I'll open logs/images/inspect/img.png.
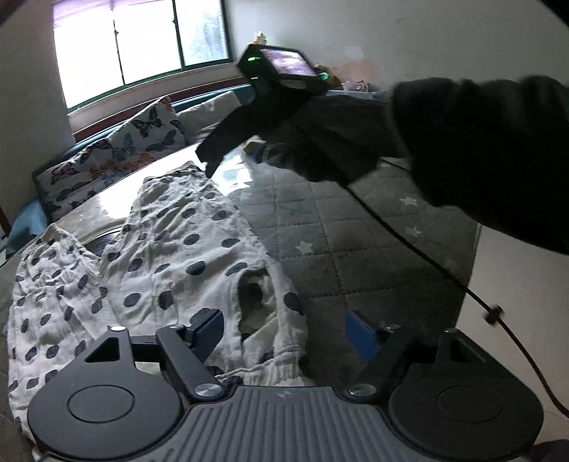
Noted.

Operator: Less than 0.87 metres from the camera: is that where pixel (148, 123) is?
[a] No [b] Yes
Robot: a
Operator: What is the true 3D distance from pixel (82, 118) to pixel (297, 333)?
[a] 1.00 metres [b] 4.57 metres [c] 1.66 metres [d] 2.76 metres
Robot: d
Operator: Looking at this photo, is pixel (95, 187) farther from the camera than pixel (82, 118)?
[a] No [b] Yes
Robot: a
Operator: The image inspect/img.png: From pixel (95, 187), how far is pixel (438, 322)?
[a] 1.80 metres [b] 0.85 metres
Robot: a
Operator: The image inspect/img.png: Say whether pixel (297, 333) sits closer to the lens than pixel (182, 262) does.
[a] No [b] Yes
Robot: b
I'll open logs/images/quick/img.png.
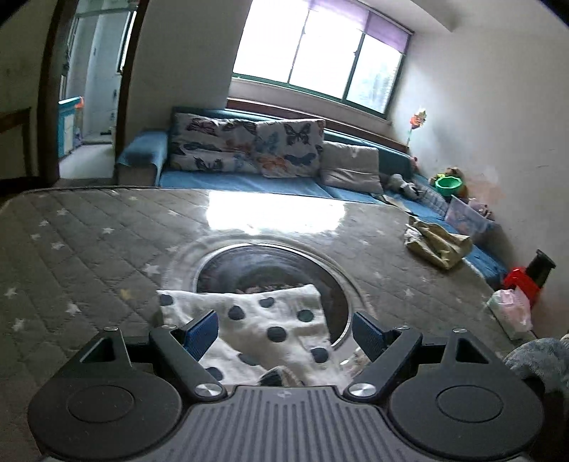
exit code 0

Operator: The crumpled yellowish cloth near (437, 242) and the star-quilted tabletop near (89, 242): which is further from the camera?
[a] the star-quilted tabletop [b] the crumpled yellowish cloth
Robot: b
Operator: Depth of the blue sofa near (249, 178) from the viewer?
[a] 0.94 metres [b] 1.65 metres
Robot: b
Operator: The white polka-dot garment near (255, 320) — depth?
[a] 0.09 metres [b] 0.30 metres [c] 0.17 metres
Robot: b
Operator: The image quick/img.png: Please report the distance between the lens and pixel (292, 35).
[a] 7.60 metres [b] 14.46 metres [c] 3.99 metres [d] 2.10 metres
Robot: d
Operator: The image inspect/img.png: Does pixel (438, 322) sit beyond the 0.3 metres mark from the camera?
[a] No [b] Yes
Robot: a
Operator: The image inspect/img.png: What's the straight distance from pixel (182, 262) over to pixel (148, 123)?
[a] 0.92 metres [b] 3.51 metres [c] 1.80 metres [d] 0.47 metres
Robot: c
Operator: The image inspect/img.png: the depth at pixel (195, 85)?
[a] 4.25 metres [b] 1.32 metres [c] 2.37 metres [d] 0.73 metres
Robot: c
